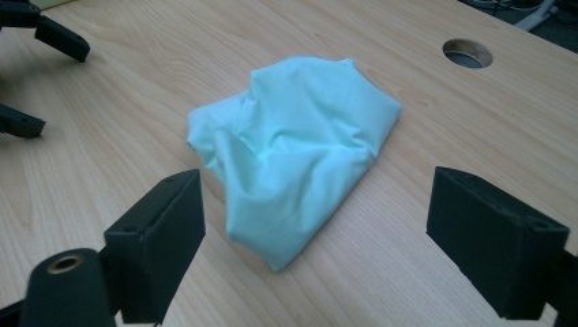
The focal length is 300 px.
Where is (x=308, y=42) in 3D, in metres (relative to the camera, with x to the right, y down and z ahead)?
(0.021, -0.126, 0.309)

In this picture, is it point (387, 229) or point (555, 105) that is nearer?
point (387, 229)

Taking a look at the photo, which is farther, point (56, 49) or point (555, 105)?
point (56, 49)

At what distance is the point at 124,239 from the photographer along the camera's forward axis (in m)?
0.062

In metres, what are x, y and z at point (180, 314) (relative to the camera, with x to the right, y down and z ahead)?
(-0.061, 0.085, 0.166)

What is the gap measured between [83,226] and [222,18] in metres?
0.255

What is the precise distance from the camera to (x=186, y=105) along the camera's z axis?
25.6 centimetres

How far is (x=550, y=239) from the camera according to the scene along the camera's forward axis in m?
0.061

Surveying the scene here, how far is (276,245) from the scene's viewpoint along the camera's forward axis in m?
0.166

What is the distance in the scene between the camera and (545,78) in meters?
0.284

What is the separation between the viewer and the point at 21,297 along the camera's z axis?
0.559 ft

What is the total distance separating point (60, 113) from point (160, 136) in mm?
94

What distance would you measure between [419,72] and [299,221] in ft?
0.669

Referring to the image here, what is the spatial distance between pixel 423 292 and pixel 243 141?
0.483 feet

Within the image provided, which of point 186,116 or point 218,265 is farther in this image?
point 186,116

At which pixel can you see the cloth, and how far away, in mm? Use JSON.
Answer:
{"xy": [293, 156], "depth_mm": 197}

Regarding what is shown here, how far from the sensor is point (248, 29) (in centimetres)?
32.1

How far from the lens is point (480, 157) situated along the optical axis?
0.755 feet
